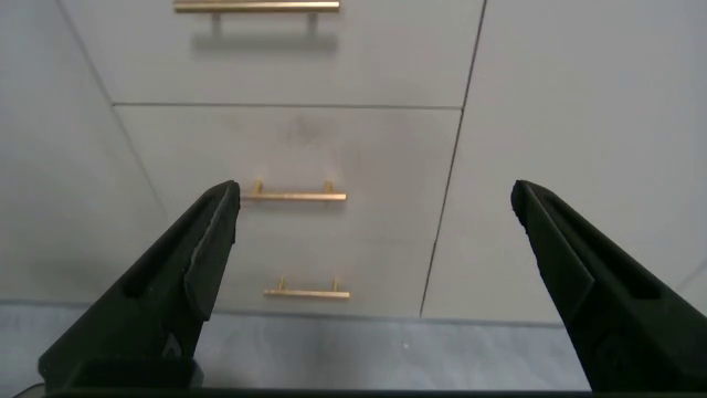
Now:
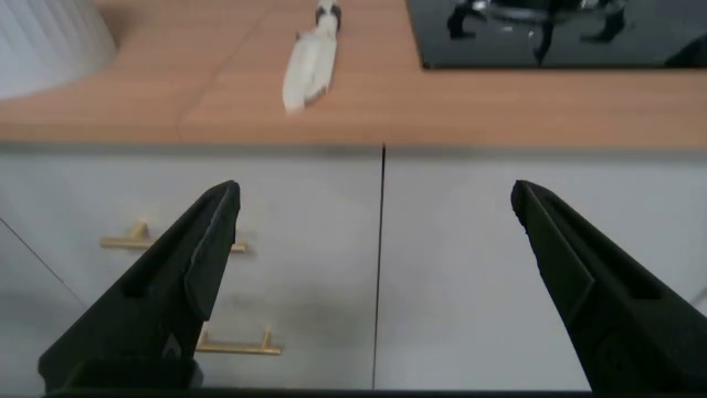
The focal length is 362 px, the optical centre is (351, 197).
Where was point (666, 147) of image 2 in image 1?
out of view
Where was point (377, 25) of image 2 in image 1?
out of view
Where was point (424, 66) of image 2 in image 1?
out of view
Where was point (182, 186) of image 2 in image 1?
out of view
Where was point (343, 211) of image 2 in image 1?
out of view
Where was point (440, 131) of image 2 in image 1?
out of view
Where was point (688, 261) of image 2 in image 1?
out of view
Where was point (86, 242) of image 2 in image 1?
[146, 40]
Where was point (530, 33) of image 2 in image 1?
out of view
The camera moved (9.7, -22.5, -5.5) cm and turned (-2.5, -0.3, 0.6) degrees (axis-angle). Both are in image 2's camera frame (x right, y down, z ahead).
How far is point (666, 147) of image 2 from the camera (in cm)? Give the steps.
In image 1: out of view, so can't triangulate
Depth: about 26.8 cm
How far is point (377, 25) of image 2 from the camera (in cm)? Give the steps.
In image 1: out of view, so can't triangulate
Depth: about 42.1 cm
